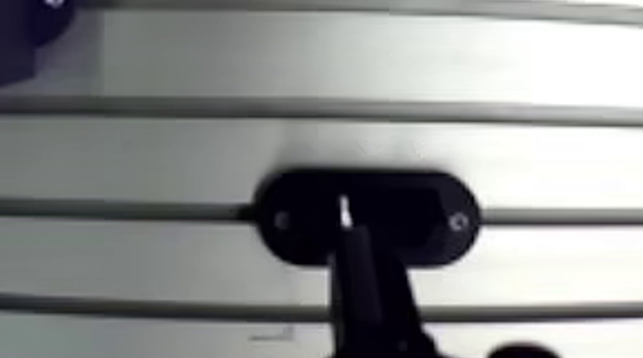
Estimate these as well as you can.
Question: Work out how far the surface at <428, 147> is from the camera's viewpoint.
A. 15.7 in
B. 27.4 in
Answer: A. 15.7 in

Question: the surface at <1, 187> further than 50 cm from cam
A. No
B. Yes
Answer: A. No

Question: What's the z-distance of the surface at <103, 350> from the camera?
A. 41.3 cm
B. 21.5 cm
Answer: A. 41.3 cm

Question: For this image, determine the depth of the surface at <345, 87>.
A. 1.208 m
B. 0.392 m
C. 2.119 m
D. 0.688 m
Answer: B. 0.392 m

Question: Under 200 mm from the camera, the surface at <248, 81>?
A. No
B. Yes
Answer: A. No

